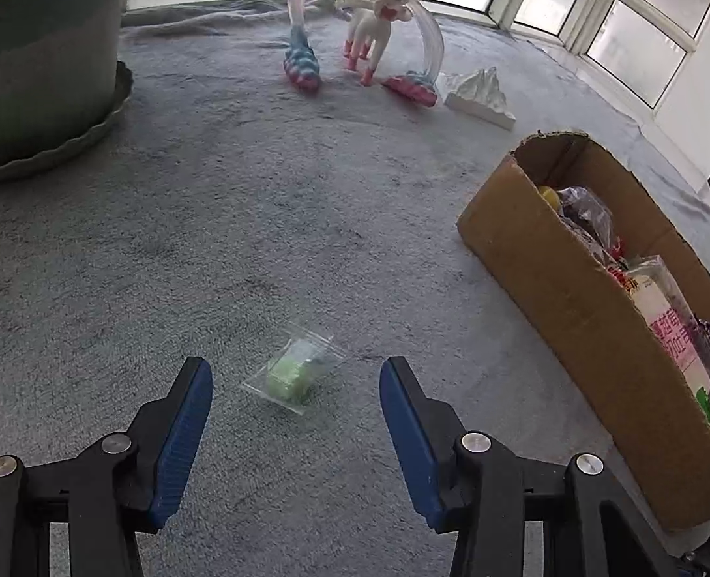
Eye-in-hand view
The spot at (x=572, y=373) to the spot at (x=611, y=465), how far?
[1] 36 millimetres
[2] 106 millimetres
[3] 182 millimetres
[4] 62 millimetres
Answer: [4]
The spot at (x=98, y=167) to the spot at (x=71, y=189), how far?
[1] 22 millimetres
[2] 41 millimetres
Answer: [1]
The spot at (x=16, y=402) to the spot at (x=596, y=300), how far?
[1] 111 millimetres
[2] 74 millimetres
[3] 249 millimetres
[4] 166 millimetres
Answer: [3]
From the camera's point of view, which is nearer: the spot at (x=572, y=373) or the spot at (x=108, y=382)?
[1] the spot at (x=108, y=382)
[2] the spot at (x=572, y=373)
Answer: [1]
